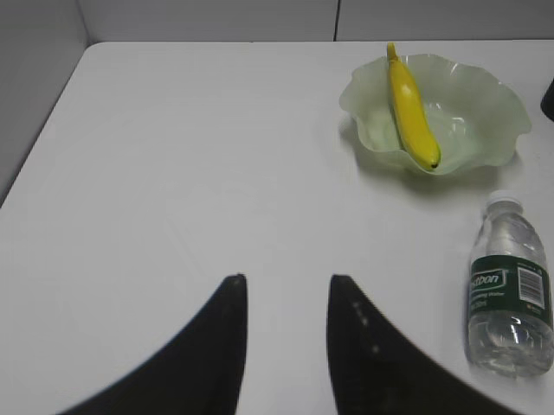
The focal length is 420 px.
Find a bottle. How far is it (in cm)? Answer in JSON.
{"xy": [511, 339], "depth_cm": 31.2}
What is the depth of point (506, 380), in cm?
33.6
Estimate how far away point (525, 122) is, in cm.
47.4
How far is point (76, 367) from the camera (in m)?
0.34
